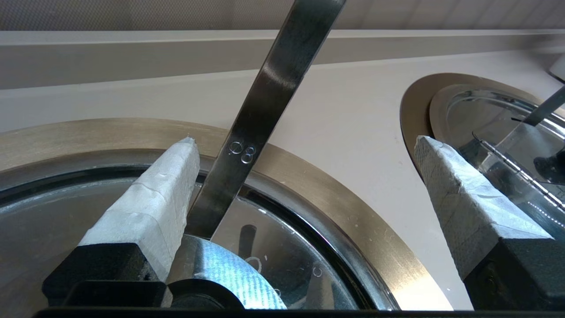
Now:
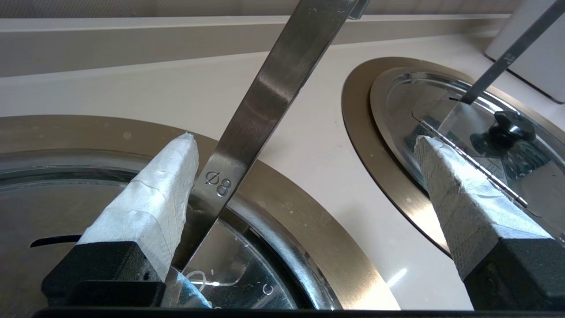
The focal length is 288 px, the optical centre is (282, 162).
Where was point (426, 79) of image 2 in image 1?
[487, 97]
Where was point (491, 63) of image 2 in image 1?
[558, 83]
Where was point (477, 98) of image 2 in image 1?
[543, 120]
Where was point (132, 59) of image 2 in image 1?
[206, 68]
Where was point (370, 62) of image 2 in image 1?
[428, 78]
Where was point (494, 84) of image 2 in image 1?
[563, 105]
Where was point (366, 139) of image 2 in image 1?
hidden
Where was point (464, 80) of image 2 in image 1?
[527, 100]
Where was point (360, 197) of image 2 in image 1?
[421, 215]
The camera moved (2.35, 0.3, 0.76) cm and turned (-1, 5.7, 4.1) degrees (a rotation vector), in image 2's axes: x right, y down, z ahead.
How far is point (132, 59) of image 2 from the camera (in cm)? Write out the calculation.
Same point in image 1: (206, 68)
Lens distortion: small
With the camera's turn undone = (206, 68) rotated by (1, -5.7, -4.1) degrees = (167, 66)
Shift in x = 167 - 132 = 35 px
Pixels from centre = 167 - 282 = -115 px
Depth = (focal length * move right - pixels from centre * move ahead) / shift = (288 * 2.35 - (-115) * 0.76) / 35 = (676.8 - (-87.4)) / 35 = 764.2 / 35 = 21.8 cm
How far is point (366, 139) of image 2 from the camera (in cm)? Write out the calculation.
Same point in image 1: hidden, so can't triangulate
Depth by eye ~ 22.7 cm
